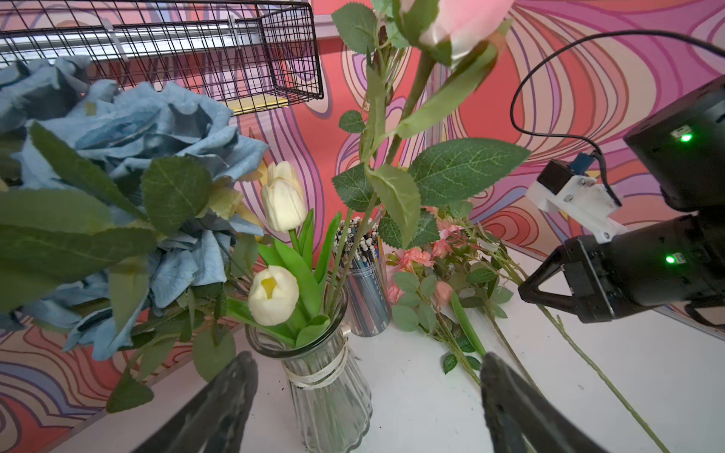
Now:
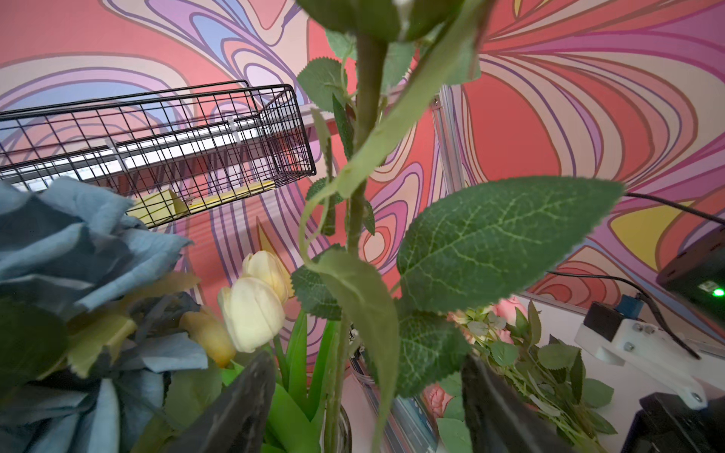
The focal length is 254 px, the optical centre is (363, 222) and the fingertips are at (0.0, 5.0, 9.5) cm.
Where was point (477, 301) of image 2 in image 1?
[451, 200]
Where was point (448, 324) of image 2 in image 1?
[431, 215]
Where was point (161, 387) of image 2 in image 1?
[230, 244]
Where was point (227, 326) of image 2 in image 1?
[269, 211]
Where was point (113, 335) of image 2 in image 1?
[234, 199]
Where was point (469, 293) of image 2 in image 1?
[447, 196]
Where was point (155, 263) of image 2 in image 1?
[256, 158]
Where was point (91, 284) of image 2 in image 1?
[228, 164]
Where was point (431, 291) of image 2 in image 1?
[426, 195]
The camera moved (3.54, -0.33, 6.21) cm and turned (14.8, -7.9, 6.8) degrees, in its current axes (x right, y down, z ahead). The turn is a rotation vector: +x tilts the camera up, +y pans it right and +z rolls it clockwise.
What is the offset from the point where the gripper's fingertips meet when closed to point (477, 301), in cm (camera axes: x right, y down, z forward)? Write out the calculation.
In image 1: (451, 200)
Lens distortion: small, but non-square pixels can throw off triangulation
Depth ≈ 7.6 cm
Right of the camera ≈ 3.4 cm
Down from the camera ≈ 2.2 cm
From the fingertips = (right, down, depth) - fingertips = (3.4, 2.2, 7.6) - (0.0, 5.0, 9.5) = (3.4, -2.8, -1.9) cm
Would the fingertips close on that exact spot? no
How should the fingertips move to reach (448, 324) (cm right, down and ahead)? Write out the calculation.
In image 1: (431, 215)
Lens distortion: small, but non-square pixels can throw off triangulation
Depth ≈ 8.7 cm
Right of the camera ≈ 2.9 cm
Down from the camera ≈ 3.3 cm
From the fingertips = (right, down, depth) - fingertips = (2.9, 3.3, 8.7) - (0.0, 5.0, 9.5) = (2.9, -1.7, -0.8) cm
Would the fingertips close on that exact spot? no
